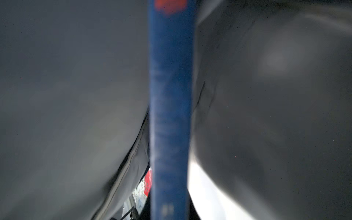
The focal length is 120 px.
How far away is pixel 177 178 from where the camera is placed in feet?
0.189

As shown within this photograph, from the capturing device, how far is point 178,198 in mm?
57

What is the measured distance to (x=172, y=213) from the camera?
56mm
